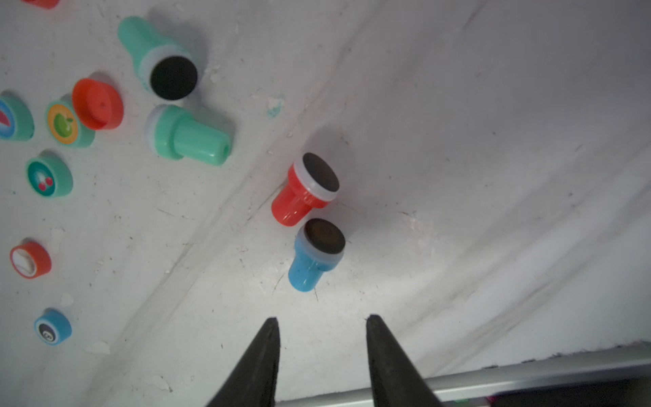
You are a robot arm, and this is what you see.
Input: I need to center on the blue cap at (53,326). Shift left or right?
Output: In the photo, the blue cap at (53,326) is found to the left of the gripper.
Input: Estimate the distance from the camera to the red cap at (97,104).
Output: Along the camera's viewing axis, the red cap at (97,104) is 13.8 centimeters out.
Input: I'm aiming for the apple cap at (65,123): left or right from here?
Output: To center on the apple cap at (65,123), the arm must translate left.
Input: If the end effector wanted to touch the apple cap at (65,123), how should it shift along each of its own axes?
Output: In the end effector's own frame, reaching the apple cap at (65,123) takes a move of 15.7 centimeters to the left, 6.4 centimeters up and 7.9 centimeters forward.
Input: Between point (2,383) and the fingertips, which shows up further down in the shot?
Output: Point (2,383) is further down in the shot.
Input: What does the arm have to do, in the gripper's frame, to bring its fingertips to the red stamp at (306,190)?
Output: The hand-frame displacement from the fingertips to the red stamp at (306,190) is 0.8 centimeters to the left, 4.5 centimeters up and 3.2 centimeters forward.
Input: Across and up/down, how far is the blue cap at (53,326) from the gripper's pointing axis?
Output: To center the blue cap at (53,326) on the tool axis, the gripper moves 22.1 centimeters to the left and 8.3 centimeters down.
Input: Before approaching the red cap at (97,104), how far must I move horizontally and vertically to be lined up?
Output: To aim the arm at the red cap at (97,104), jog it 13.8 centimeters to the left and 7.4 centimeters up.
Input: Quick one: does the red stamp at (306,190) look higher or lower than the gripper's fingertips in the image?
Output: The red stamp at (306,190) is higher in the image.
